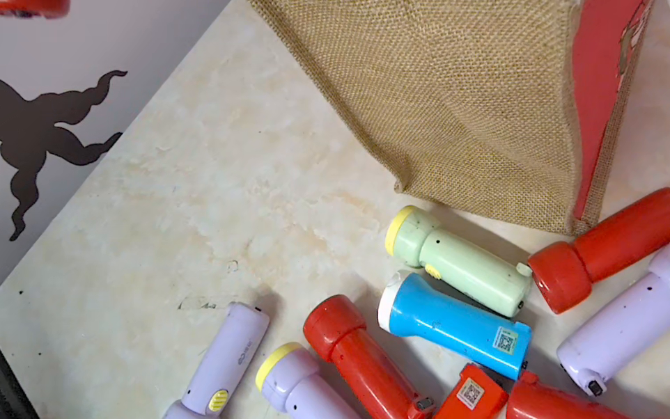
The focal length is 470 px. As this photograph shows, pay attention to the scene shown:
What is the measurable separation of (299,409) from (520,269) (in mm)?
198

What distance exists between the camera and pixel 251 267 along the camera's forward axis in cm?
50.6

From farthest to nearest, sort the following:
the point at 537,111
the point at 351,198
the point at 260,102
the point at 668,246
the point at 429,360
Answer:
the point at 260,102 > the point at 351,198 > the point at 429,360 > the point at 668,246 > the point at 537,111

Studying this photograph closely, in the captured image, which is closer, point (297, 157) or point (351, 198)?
point (351, 198)

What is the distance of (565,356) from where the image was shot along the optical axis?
299mm

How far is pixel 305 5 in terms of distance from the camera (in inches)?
10.60

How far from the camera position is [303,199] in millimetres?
507

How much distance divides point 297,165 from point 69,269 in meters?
0.30

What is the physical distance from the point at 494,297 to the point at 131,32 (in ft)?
2.00

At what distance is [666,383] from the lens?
285 millimetres

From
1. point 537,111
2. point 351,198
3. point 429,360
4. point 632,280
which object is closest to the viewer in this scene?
point 537,111

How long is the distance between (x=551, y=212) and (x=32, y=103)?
646 millimetres

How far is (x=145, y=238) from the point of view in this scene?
59.8cm

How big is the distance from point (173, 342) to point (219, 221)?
0.12 metres

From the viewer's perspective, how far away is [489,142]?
0.30 metres

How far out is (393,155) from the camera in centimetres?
39.7

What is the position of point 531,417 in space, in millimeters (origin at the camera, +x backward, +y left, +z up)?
(-295, -131, -130)

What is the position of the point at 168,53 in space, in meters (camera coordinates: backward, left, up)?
(-0.757, 0.230, 0.213)

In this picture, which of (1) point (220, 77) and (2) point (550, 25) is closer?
(2) point (550, 25)

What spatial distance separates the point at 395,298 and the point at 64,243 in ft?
1.53

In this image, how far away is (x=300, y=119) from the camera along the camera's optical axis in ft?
1.81

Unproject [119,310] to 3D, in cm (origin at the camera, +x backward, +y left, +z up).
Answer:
(-57.2, 21.9, -10.0)

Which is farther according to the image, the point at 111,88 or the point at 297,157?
the point at 111,88
